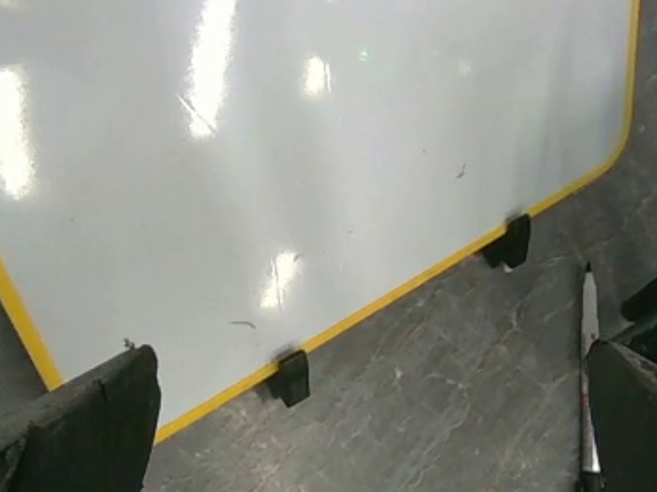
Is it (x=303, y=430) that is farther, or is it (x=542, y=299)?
(x=542, y=299)

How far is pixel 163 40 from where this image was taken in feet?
0.85

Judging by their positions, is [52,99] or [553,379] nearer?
[52,99]

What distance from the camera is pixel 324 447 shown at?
376 millimetres

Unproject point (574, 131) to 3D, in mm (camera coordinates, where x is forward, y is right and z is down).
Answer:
(410, 138, -64)

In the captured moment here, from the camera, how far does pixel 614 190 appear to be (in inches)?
19.07

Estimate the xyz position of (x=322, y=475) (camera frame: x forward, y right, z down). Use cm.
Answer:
(37.3, -0.3, 11.6)

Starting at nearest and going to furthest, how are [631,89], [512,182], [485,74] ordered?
[485,74] → [512,182] → [631,89]

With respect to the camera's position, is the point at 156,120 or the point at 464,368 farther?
the point at 464,368

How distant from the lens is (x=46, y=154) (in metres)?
0.25

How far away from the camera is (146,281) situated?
0.949ft

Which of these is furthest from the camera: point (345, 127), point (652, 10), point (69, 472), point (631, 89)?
point (652, 10)

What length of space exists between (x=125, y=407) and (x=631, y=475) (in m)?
0.09

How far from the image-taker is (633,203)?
490 millimetres

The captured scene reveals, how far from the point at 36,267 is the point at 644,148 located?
40.7 cm

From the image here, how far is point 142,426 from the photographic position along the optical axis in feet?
0.46

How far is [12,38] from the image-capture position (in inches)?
9.11

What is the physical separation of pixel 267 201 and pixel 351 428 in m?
0.14

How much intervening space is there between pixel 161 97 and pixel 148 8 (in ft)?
0.10

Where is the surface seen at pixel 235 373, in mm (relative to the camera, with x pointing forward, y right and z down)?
(330, -41, 57)

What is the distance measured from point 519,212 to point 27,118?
0.26m

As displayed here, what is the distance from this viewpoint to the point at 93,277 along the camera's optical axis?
276 millimetres

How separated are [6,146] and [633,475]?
0.680ft
